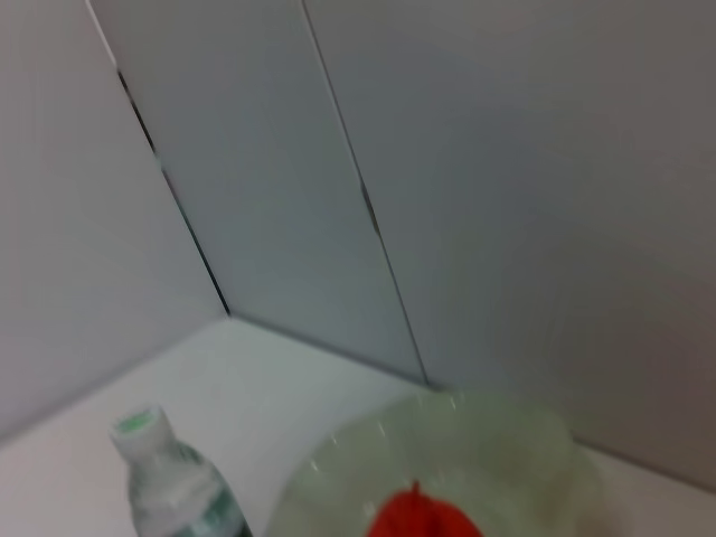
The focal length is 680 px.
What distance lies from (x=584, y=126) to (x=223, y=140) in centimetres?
43.7

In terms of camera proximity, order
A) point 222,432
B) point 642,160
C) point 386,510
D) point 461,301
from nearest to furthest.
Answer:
point 642,160, point 386,510, point 461,301, point 222,432

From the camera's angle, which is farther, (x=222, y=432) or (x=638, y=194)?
(x=222, y=432)

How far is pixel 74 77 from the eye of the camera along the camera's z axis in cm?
79.4

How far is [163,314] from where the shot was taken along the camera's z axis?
2.984ft

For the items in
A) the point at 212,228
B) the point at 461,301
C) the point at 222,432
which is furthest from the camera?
the point at 212,228

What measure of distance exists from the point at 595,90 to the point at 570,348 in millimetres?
190

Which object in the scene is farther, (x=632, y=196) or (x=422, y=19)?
(x=422, y=19)

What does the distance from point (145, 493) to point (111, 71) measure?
22.96 inches

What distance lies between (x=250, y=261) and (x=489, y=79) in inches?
18.71

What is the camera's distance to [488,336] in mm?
542

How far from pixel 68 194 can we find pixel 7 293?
0.13m

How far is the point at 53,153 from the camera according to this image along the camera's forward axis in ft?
2.60

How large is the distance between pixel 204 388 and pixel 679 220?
22.44 inches

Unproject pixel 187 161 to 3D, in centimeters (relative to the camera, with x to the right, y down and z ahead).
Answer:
(-21.3, -13.0, 81.3)

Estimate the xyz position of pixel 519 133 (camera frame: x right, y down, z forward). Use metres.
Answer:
(0.095, -0.084, 0.419)

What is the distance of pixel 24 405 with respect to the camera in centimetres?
82.1

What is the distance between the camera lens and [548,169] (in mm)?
415

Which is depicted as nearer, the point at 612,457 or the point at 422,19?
the point at 422,19

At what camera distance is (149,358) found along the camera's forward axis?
0.90 m

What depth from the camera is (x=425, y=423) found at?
1.735 ft

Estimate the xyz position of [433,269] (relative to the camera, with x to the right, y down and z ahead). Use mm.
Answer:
(56, -1, 554)

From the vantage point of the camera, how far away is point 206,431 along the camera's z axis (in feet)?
2.29
